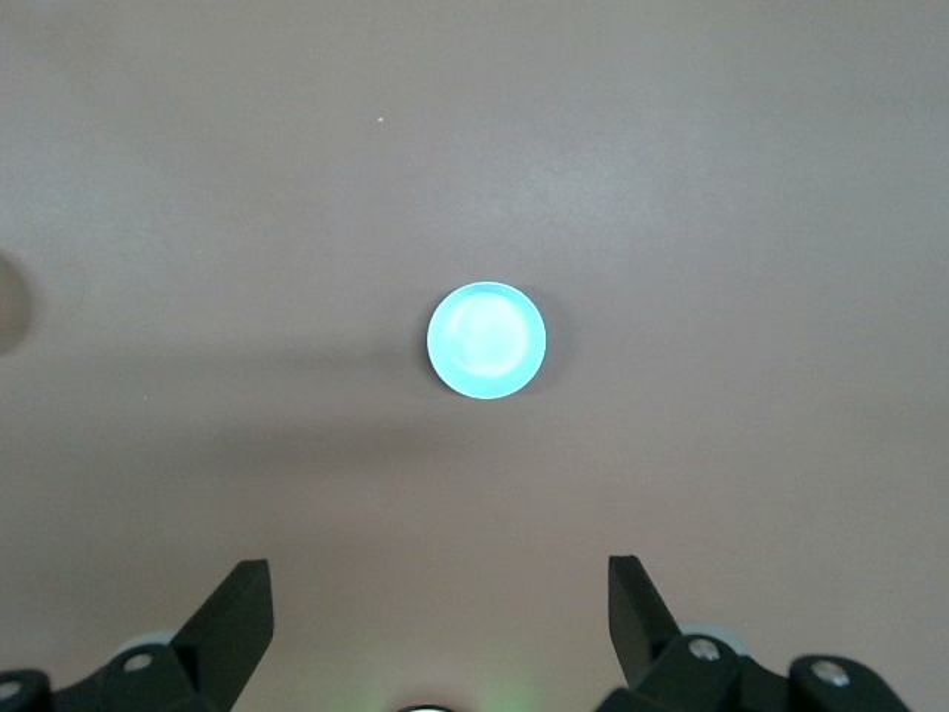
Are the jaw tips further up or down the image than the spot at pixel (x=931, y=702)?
up
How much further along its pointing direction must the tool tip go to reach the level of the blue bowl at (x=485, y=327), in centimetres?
44.3 cm
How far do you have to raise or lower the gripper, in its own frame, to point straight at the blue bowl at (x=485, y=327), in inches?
1.6 in up
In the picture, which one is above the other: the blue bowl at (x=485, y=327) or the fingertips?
the blue bowl at (x=485, y=327)
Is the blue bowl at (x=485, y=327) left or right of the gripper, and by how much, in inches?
0.9 in right
